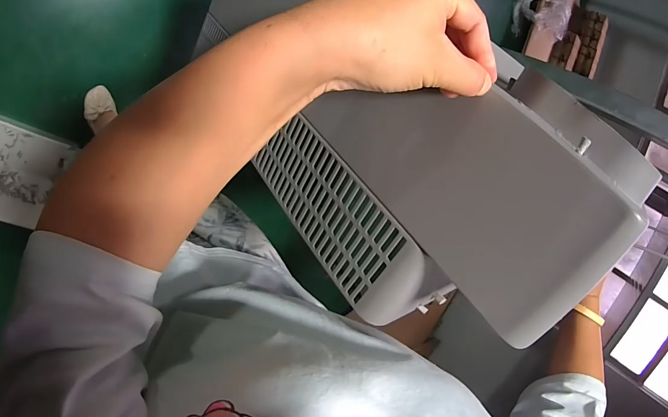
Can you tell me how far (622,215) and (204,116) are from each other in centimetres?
21.5

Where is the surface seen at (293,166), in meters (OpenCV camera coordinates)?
(-0.038, -0.040, 0.352)

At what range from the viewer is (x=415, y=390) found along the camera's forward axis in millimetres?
236

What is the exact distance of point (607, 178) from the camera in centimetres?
17.8

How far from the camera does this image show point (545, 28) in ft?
6.888

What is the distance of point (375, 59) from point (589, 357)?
445 mm

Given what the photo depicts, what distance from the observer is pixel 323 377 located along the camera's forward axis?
218 mm

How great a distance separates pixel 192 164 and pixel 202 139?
1.4 cm

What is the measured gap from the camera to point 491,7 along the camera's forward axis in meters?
2.011

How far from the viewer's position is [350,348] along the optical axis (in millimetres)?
271

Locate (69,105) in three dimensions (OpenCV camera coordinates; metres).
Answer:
(-0.731, -0.267, 0.806)

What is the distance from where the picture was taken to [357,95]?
0.925 ft

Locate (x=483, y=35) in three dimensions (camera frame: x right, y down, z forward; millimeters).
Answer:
(87, -99, 187)

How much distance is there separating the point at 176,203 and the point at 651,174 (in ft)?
0.903

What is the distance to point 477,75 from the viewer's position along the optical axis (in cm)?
18.5

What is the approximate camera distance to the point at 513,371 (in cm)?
204.5
